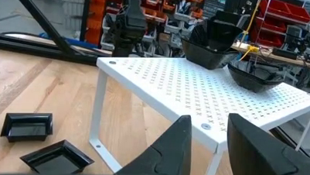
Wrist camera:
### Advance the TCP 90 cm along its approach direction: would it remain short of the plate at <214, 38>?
no

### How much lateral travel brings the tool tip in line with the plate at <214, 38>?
right: 4.8 cm

